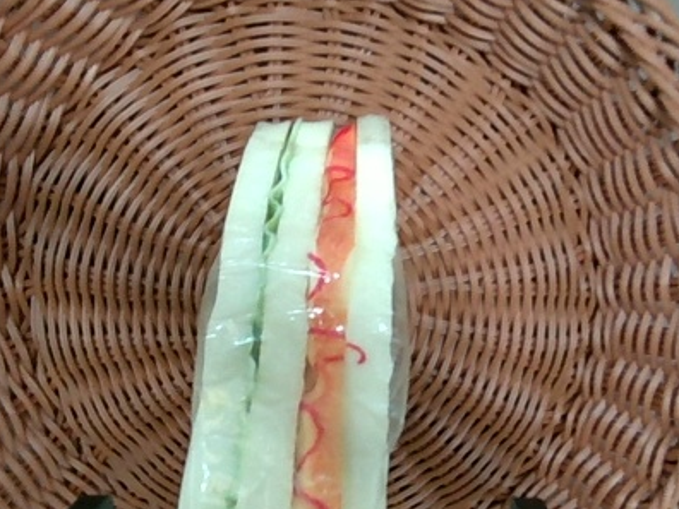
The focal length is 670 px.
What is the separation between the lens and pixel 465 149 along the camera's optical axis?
23.9cm

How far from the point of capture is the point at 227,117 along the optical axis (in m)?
0.242

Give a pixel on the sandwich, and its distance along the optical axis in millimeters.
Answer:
[300,441], 158 millimeters

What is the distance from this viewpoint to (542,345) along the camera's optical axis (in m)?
0.245

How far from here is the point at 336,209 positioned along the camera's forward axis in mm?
198

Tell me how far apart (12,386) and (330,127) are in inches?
6.10

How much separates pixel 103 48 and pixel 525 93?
150mm

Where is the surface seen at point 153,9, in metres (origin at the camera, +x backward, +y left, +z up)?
(-0.234, 0.063, 0.083)

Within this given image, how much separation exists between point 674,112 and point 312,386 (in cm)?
13.1

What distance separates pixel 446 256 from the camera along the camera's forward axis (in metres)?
0.242

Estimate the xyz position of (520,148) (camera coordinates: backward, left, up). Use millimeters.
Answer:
(-240, -65, 38)

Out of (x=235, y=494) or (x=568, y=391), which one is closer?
(x=235, y=494)

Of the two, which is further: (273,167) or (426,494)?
(426,494)

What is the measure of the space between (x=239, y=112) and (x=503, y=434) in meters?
0.156

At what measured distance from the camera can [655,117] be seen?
20.2cm

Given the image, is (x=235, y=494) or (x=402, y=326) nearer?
(x=235, y=494)

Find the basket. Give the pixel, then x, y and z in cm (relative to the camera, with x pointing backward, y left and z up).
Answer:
[19,218], at (-25.5, 12.0, 1.3)

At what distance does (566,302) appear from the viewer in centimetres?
24.7

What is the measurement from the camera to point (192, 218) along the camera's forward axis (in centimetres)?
24.6
